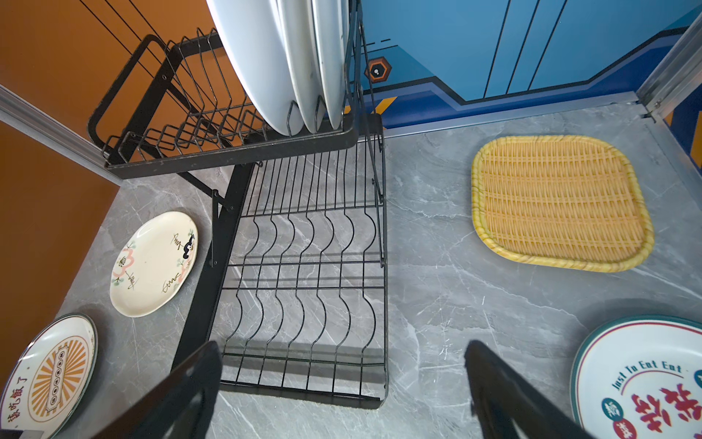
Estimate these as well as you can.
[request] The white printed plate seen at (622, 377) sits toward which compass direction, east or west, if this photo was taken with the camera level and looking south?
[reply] West
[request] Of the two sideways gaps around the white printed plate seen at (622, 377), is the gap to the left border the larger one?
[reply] Yes
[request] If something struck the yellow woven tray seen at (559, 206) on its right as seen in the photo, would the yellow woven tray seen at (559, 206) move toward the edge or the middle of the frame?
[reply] The middle
